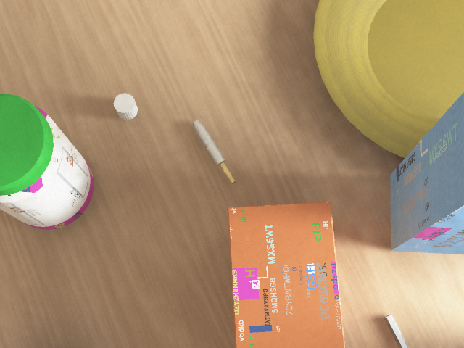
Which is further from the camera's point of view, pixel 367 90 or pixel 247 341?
pixel 367 90

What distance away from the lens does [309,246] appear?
402 mm

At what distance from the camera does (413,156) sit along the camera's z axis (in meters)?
0.424

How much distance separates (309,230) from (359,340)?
0.353 feet

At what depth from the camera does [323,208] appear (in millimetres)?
408

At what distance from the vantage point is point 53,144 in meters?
0.388

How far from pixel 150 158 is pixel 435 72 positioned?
0.229 meters

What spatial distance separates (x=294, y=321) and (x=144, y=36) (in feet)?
0.850

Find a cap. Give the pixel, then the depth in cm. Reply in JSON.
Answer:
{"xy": [125, 106], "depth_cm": 49.0}

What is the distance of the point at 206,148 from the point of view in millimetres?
491

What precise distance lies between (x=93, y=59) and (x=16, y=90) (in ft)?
0.211

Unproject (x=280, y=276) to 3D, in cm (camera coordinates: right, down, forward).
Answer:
(3.0, 6.2, 39.8)

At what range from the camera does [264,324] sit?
39.1cm

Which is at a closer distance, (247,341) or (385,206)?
(247,341)

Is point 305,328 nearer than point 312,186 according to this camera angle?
Yes

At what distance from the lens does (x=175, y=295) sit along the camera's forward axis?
18.49 inches

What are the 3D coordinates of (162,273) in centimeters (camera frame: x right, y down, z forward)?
(-5.0, 7.2, 47.4)

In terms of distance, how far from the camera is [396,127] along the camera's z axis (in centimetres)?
48.7
